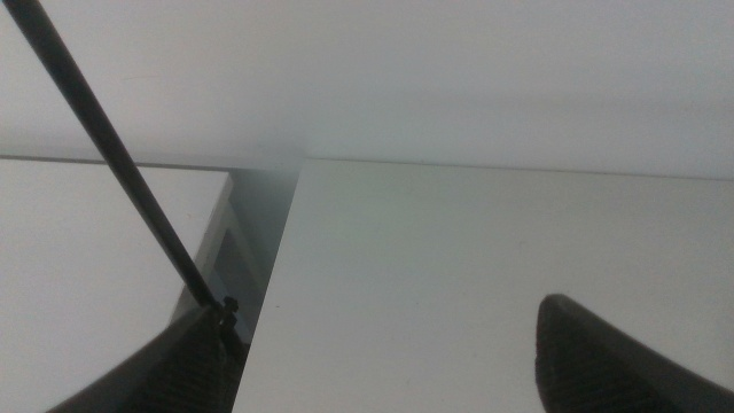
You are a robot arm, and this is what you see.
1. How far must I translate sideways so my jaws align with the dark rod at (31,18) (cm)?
20.3cm to the left
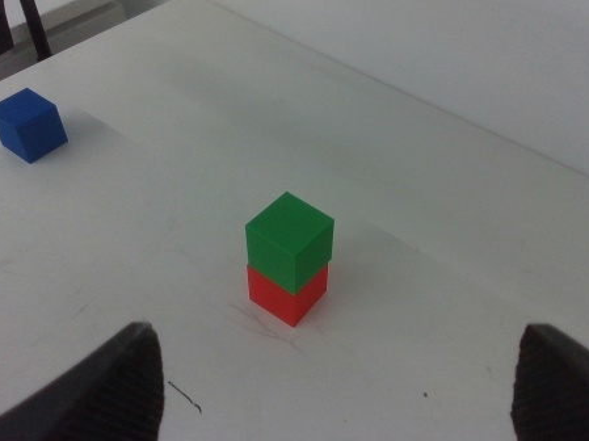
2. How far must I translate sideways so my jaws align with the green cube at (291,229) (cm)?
2.3cm to the left
